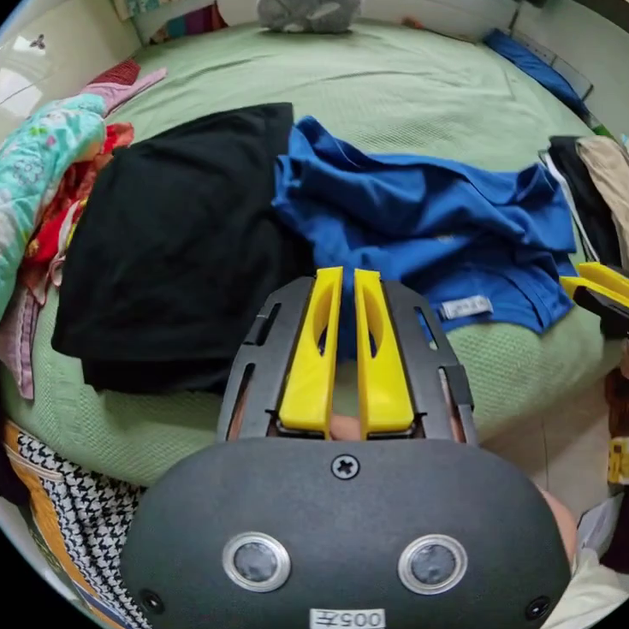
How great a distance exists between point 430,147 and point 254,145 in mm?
343

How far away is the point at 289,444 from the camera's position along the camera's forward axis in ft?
0.19

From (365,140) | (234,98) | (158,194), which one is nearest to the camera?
(158,194)

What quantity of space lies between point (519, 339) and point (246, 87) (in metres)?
0.84

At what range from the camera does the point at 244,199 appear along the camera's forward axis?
27.4 centimetres

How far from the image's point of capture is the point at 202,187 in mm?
282

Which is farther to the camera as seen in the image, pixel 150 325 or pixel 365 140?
pixel 365 140

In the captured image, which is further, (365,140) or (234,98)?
(234,98)

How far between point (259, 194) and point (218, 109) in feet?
1.38

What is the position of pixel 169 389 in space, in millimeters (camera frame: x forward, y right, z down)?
(245, -166, 88)

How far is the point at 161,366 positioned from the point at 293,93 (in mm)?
616

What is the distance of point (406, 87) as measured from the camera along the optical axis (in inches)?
17.08

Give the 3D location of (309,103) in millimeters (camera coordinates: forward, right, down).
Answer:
(405, -29, -464)

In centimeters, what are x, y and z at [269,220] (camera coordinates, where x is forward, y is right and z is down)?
(26.6, -5.4, -10.8)

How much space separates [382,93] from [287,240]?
0.52m

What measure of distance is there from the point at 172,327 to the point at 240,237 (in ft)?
0.41

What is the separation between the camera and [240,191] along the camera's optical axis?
27.8cm

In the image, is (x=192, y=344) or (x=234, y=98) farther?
(x=234, y=98)

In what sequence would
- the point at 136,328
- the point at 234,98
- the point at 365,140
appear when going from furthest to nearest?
1. the point at 234,98
2. the point at 365,140
3. the point at 136,328

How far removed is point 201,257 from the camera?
0.26m

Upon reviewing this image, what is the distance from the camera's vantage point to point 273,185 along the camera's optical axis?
0.915 feet

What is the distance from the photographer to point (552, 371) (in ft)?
0.87

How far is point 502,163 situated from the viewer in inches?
13.73
